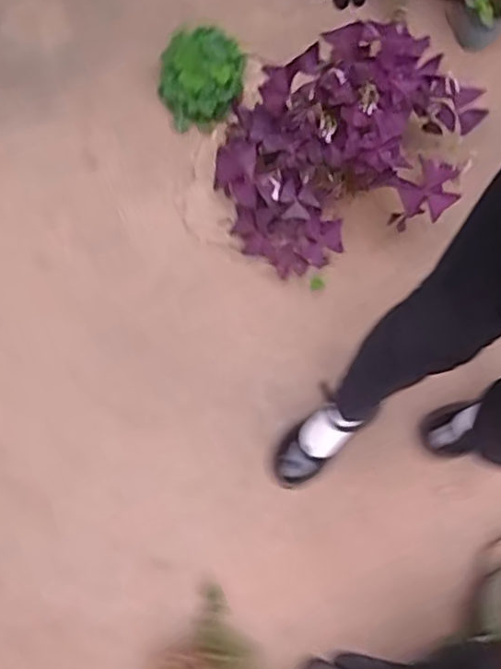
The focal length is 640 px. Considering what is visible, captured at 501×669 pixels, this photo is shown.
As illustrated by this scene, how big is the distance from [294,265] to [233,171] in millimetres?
215

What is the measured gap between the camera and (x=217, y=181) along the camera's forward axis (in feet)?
4.288

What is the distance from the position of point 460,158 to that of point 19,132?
0.919m

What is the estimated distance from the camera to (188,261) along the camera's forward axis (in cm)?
134.7

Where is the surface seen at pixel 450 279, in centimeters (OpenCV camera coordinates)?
(21.6, -5.8, 69.7)

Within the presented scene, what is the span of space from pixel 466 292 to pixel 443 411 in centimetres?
58.8

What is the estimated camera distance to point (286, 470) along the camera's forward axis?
117.7cm

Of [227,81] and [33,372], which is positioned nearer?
[33,372]

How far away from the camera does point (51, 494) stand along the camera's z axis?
1139 mm

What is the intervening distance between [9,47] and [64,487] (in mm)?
911

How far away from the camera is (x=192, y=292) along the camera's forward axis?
52.16 inches

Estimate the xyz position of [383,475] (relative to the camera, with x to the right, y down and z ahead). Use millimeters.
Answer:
(260, 275, 1228)

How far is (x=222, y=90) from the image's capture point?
1.356m

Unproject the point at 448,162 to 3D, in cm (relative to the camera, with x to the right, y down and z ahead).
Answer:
(42.5, -36.3, 140.4)

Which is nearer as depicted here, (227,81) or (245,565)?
(245,565)

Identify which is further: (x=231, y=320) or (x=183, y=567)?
(x=231, y=320)

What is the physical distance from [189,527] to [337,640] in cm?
33.6

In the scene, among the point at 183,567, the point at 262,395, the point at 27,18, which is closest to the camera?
the point at 183,567

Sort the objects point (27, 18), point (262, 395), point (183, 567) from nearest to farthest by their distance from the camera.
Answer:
point (183, 567) → point (262, 395) → point (27, 18)

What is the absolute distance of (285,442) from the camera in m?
1.190

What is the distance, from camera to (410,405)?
1.246 metres

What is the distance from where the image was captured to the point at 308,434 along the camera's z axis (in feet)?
3.864

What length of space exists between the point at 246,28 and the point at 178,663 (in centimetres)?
126.2
